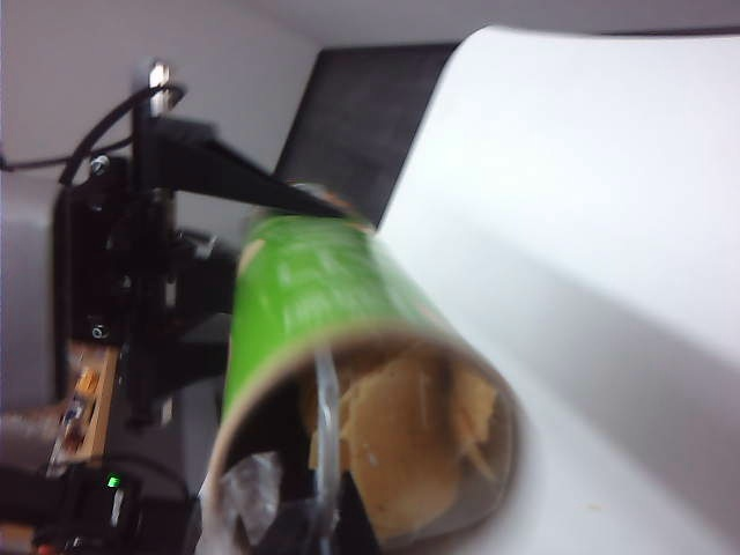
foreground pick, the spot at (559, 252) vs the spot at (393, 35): spot at (559, 252)
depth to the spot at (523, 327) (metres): 0.36
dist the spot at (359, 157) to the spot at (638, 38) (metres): 1.98
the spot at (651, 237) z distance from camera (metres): 0.30
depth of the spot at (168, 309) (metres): 0.26
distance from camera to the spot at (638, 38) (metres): 0.35
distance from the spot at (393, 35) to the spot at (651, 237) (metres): 2.01
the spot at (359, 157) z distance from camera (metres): 2.27
